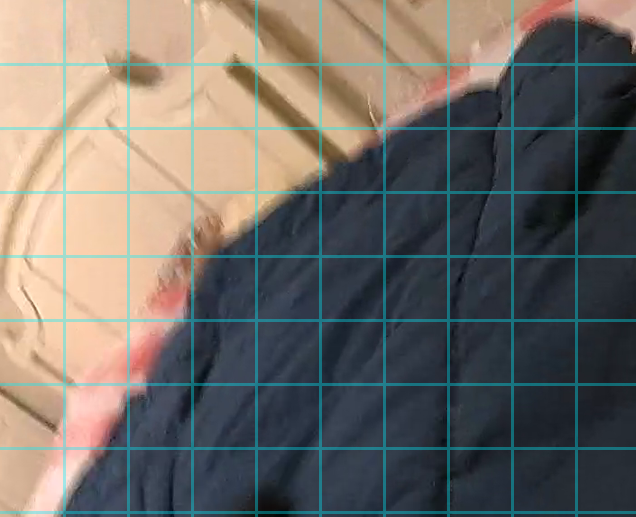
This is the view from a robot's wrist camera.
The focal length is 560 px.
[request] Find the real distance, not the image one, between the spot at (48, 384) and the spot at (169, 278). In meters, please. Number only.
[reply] 1.21
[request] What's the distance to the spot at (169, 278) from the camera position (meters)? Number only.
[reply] 1.20
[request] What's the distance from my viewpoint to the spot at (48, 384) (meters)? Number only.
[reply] 2.02
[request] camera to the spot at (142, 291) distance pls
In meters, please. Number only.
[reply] 1.66
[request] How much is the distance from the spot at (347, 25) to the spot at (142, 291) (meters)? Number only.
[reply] 0.97
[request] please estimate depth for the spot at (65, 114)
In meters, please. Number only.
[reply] 1.34
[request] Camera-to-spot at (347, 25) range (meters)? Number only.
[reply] 1.17
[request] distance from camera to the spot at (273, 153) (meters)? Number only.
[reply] 1.33
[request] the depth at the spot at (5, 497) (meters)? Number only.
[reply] 1.93
